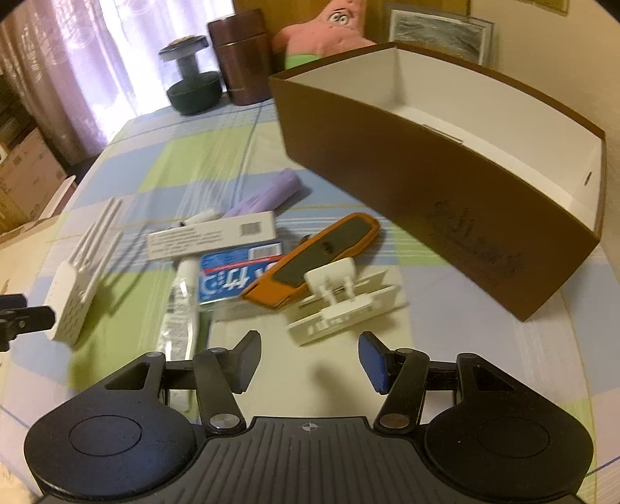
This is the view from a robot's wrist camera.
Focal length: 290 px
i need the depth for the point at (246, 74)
44.2 centimeters.
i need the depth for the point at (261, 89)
47.3 centimeters.
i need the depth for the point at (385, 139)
21.0 centimeters.
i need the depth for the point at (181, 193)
35.9 centimeters.
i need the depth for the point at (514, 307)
19.9 centimeters.
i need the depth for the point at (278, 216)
30.5 centimeters.
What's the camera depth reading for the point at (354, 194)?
30.0 centimeters.
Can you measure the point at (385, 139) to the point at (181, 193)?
27.6 centimeters.
